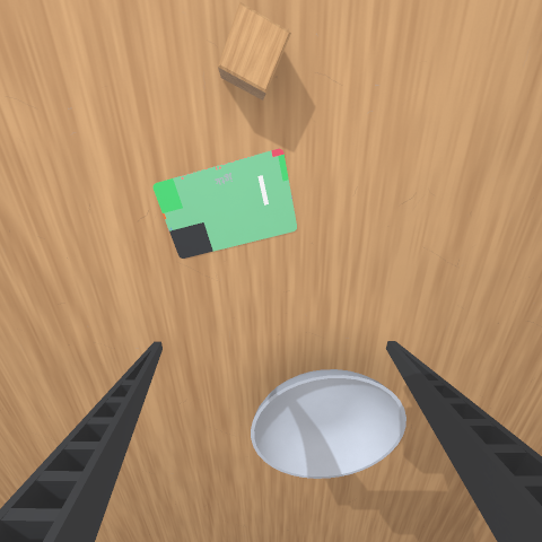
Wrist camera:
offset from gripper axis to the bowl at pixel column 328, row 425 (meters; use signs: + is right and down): [0.069, 0.170]
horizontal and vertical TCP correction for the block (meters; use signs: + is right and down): [-0.010, -0.116]
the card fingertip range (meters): 0.103
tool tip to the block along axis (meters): 0.066
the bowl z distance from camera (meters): 0.266
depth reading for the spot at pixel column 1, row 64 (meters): 0.151
